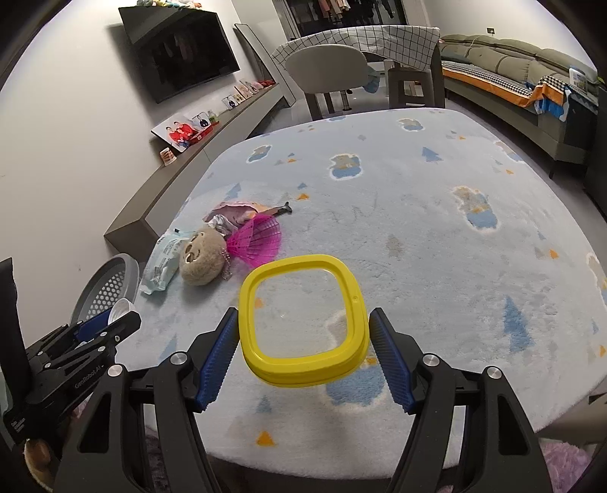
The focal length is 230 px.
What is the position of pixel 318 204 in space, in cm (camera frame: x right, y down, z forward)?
(1.9, -7.3, 30.7)

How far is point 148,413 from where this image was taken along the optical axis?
0.170m

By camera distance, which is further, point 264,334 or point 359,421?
point 264,334

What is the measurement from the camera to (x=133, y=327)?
0.163 meters

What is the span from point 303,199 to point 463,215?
21.6cm

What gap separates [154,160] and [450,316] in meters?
1.399

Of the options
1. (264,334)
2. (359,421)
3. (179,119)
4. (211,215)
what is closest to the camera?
(359,421)

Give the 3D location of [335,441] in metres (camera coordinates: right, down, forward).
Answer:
(0.023, 0.134, 0.131)

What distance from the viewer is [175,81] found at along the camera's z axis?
3.263 feet

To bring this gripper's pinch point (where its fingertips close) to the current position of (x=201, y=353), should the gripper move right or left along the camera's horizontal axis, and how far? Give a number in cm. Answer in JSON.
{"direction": "left", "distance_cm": 4.1}

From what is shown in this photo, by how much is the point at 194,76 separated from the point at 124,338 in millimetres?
1842

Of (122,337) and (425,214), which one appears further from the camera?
(425,214)

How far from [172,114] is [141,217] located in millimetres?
941

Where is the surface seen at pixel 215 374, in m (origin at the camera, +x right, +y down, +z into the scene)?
(-0.034, 0.044, 0.077)

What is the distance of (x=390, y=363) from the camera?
0.082 metres

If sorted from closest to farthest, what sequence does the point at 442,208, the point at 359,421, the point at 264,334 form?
the point at 359,421 → the point at 264,334 → the point at 442,208

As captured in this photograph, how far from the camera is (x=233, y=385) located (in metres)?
0.180

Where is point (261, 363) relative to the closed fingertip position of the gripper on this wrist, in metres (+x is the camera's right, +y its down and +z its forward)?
(-0.020, 0.010, -0.033)

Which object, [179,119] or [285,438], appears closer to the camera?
[285,438]

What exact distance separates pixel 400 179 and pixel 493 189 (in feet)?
0.472

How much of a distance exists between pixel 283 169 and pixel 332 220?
18.6 centimetres

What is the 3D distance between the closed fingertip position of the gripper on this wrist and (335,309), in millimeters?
80

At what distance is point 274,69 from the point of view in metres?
2.383

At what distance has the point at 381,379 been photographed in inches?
6.06

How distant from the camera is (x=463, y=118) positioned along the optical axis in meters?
0.398

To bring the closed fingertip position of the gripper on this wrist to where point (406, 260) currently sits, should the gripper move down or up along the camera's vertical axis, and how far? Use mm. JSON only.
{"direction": "up", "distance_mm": 35}

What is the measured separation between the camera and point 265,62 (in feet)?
7.270
